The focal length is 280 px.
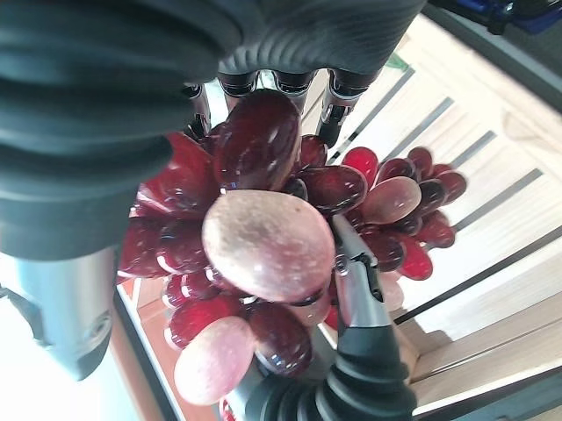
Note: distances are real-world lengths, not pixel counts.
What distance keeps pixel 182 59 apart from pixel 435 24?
1.155ft

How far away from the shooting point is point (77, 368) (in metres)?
0.069

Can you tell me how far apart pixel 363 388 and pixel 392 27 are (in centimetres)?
11.0

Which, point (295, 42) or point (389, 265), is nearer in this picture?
point (295, 42)

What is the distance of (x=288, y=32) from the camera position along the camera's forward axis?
0.066m

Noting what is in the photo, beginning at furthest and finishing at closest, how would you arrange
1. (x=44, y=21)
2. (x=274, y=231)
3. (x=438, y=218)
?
(x=438, y=218) → (x=274, y=231) → (x=44, y=21)

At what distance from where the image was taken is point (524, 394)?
0.978 ft

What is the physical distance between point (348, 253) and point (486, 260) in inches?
15.34

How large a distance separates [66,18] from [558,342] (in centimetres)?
42.2

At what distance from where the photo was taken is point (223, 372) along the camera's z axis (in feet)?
0.388

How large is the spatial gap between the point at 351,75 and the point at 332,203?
0.169 ft

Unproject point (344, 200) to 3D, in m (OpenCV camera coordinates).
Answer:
(0.035, -0.012, 0.125)

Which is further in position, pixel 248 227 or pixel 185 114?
pixel 248 227

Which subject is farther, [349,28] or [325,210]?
[325,210]

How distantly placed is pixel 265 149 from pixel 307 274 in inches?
1.80

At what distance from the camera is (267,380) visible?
15.5 cm

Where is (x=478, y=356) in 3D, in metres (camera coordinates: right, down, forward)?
(0.268, 0.165, 0.356)

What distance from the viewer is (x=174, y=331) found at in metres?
0.126

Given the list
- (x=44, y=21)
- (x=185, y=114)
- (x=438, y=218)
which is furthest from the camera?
(x=438, y=218)

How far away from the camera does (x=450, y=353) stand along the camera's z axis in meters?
0.409

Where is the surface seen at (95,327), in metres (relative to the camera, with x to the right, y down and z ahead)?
(-0.042, 0.024, 0.068)

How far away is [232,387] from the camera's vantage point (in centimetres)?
12.4

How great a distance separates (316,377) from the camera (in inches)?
5.05
